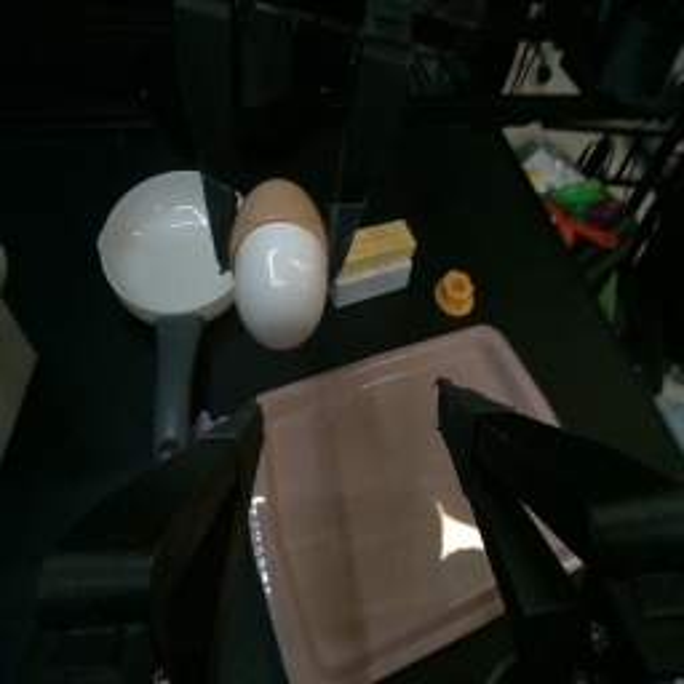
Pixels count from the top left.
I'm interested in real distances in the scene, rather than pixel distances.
Distance (the spot at pixel [663, 519], the spot at pixel [116, 639]): 9.5 centimeters
Distance (the spot at pixel [666, 570], the spot at pixel [642, 554]): 0.5 centimeters
Distance (the spot at pixel [121, 594], the spot at pixel [145, 639]): 0.7 centimeters
